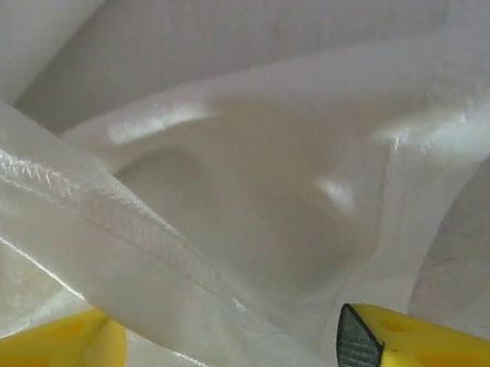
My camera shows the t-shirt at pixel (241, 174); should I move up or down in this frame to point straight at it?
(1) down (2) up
2
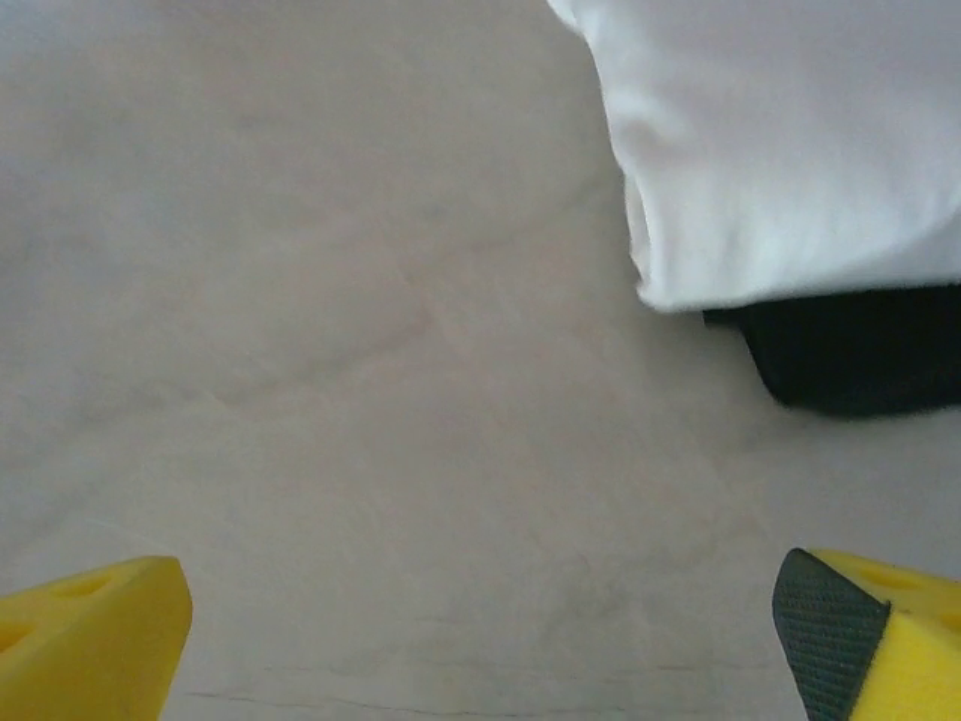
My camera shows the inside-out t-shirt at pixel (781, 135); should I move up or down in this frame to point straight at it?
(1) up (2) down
1
